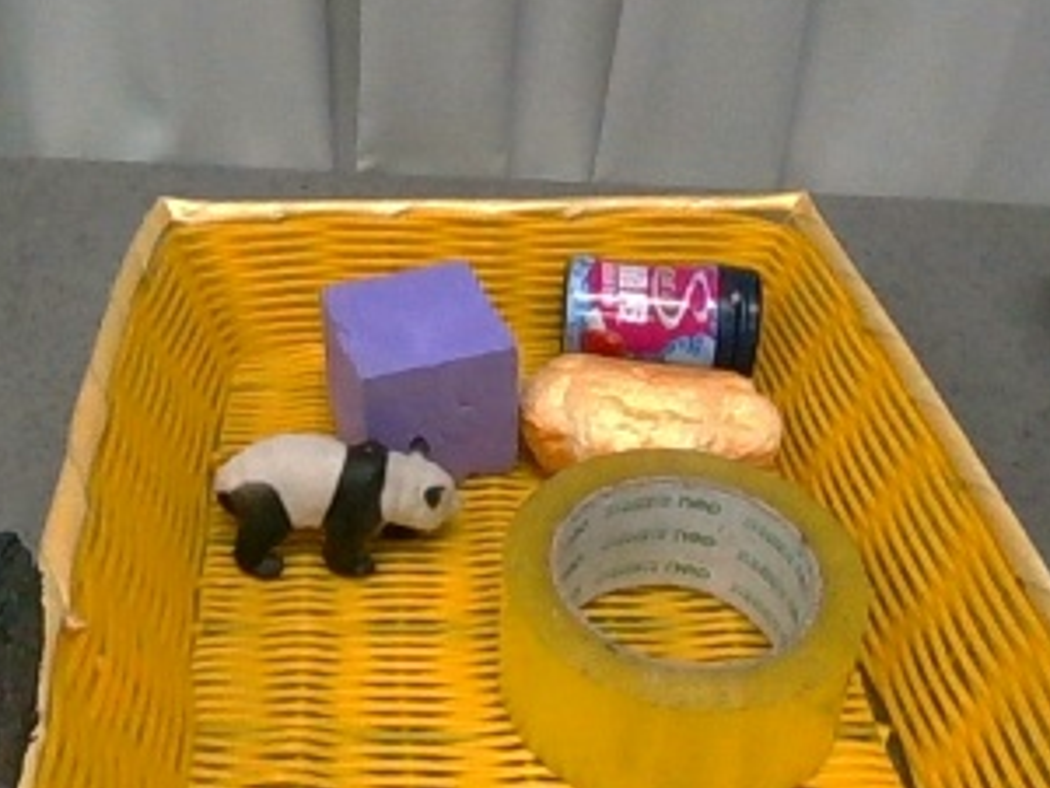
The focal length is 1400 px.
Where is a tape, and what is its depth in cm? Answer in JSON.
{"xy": [659, 737], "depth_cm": 38.5}
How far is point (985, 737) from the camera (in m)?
0.402
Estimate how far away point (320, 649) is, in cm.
45.2
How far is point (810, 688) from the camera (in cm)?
38.4
